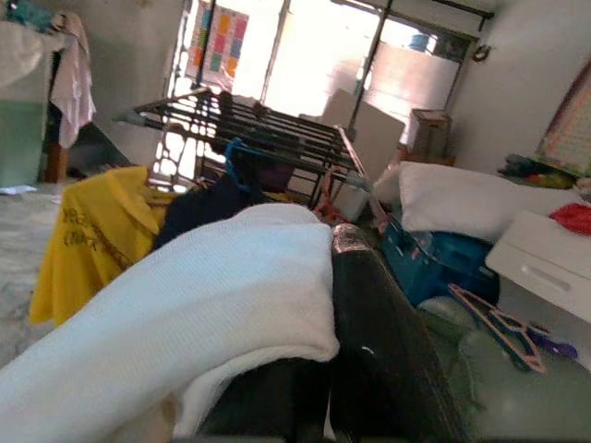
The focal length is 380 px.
**Say how much deeper the point at <465, 257> sits than the point at <141, 169>. I need it in millimetres. Leave out the unit.**
346

**Say how much deeper the point at <568, 250> sits than the point at <138, 197>. I need it in millimetres. Leave out the unit.**
159

**Say how much deeper the drying rack @ <259, 134> sits than the point at <276, 261>. I need it in millimetres. Leave out the unit.**
831

**Say how much deeper the point at <477, 328> sits than the point at <361, 281>. I need it in millimetres. Leave out the unit.**
818

**How far is the drying rack @ <259, 134> located from the point at <138, 197>? I need it in millimetres. Leave out the unit.**
338

**Using depth, how far is the point at <361, 281> from the point at <465, 257>? I need it in millimetres. Leave out the unit.**
1073

**Estimate the real-world distance between the point at <141, 169> and the point at <276, 261>. I need it in millimetres. Leave out the unit.**
687

